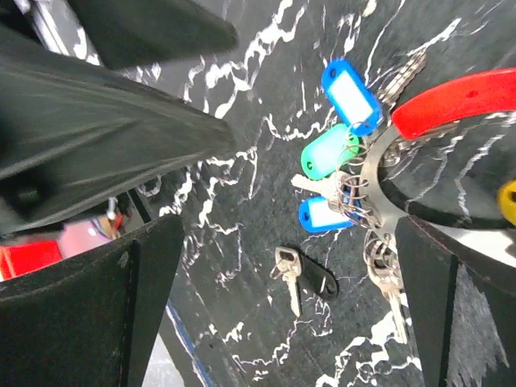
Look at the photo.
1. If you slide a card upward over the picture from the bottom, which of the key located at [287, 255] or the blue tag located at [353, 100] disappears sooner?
The key.
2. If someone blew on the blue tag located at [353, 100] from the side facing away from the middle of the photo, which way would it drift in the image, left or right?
Left.
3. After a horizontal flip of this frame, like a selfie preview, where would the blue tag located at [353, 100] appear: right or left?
Left.
